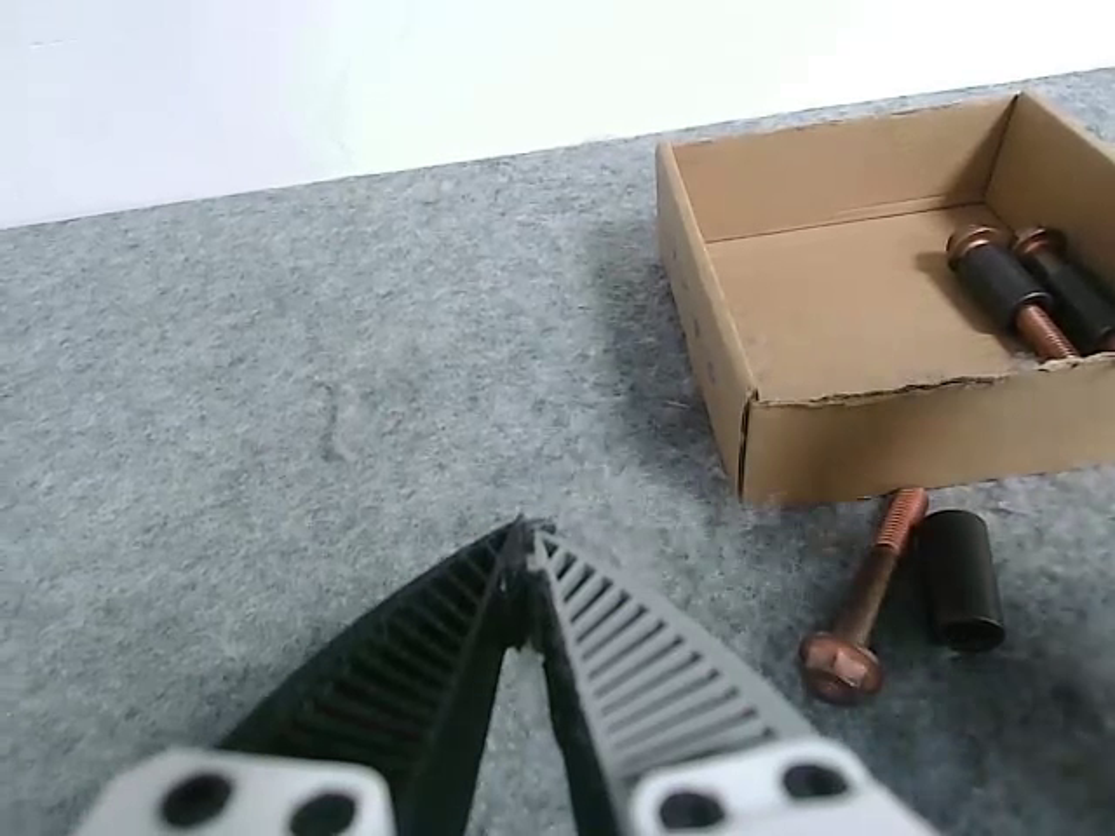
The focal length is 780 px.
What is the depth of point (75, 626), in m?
0.245
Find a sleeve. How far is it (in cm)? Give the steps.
Location: (962, 580)
Endpoints: (945, 511), (971, 652)
Size in the image = √((971 - 945)² + (652 - 511)²) = 143 px
Physical size ≈ 3.8 cm
Depth = focal length × physical size / size in the image = 780 × 3.8 / 143 = 20.7 cm
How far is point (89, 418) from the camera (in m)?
0.318
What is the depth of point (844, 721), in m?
0.194
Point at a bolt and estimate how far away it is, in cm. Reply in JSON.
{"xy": [864, 601], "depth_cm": 20.8}
